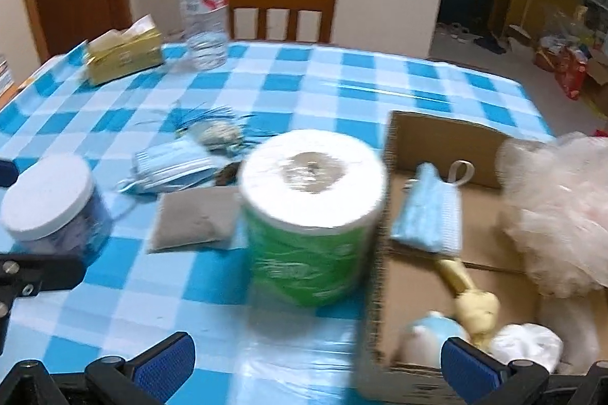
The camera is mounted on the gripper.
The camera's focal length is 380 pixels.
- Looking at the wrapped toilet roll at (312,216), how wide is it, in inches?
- My estimate is 3.5 inches.
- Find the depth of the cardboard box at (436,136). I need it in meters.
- I'd estimate 0.362 meters.
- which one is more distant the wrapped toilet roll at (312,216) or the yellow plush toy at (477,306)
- The yellow plush toy is further.
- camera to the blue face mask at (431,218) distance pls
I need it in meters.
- The camera is 0.311 meters from the blue face mask at (431,218).
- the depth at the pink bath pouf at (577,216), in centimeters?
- Estimated at 24.3 centimeters.
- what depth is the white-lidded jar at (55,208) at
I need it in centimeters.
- Around 26.3 centimeters.
